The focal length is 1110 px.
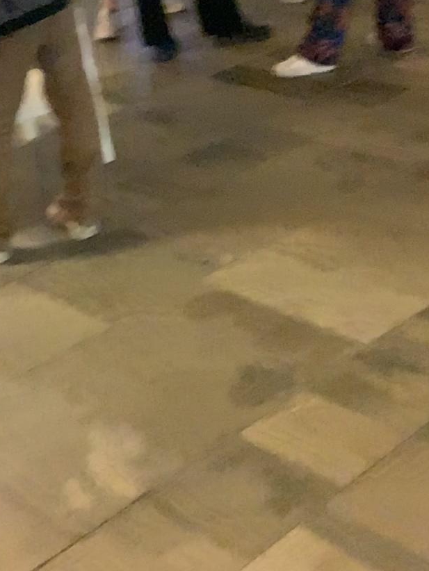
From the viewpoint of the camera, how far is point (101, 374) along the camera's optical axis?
268 centimetres

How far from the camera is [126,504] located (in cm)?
224

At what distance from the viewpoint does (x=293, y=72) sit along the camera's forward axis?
443cm

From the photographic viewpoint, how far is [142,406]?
254cm

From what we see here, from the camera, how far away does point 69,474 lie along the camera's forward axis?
2.35 m

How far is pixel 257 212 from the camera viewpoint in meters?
3.40

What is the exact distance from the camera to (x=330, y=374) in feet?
8.39

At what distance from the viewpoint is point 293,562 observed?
203cm

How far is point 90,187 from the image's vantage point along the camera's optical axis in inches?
140

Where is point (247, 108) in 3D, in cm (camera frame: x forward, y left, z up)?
(425, -13, 68)

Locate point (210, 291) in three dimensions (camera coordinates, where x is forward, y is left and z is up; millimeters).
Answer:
(2985, 10, -15)
